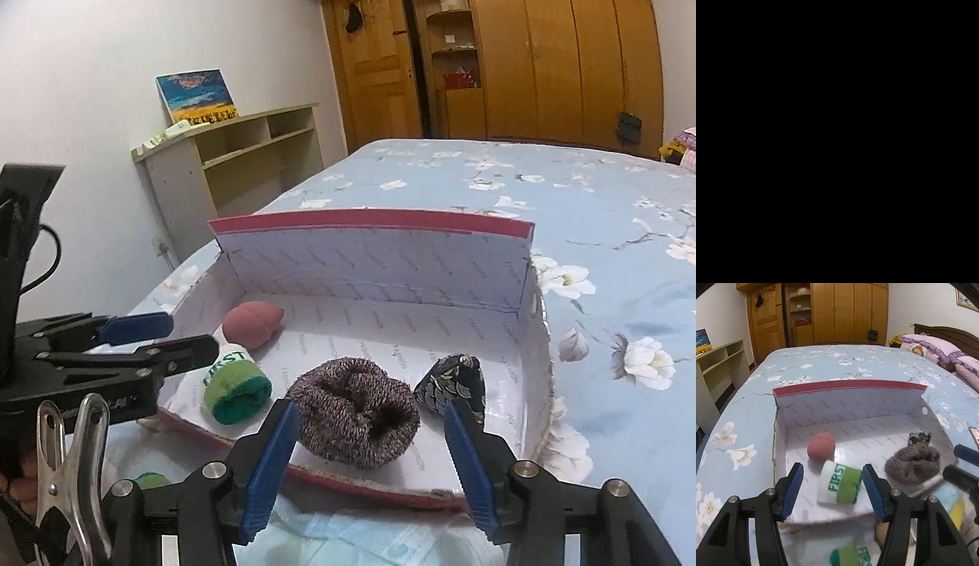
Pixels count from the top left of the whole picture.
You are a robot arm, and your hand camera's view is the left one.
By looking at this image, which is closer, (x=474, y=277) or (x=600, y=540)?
(x=600, y=540)

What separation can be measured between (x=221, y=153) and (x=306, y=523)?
1819mm

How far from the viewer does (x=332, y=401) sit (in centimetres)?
15.0

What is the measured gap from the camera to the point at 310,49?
2518mm

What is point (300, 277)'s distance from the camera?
299 millimetres

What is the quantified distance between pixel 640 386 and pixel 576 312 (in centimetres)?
8.9

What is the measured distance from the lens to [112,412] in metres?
0.104

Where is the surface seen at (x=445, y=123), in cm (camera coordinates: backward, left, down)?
(-266.6, -85.2, -146.2)

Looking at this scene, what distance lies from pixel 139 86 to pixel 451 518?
6.057ft

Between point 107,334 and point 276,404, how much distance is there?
0.497 ft

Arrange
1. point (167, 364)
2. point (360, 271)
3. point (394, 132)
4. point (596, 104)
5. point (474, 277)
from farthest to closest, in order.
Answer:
point (394, 132), point (596, 104), point (360, 271), point (474, 277), point (167, 364)

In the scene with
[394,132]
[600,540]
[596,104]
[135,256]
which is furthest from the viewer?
[394,132]

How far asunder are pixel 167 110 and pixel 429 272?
1.722 meters

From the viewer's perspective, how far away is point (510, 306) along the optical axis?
0.792 feet

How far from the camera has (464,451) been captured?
0.273 feet

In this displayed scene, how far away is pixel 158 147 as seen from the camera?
1182 mm

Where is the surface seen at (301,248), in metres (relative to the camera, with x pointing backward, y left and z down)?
(-0.272, 0.039, -0.029)

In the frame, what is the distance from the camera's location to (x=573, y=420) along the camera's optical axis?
15.7 cm

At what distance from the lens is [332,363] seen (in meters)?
0.168

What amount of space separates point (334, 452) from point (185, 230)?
152.2 cm

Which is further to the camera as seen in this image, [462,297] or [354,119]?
[354,119]

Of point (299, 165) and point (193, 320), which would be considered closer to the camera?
point (193, 320)

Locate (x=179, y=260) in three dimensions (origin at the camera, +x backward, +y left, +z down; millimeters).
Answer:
(-1543, 865, -133)
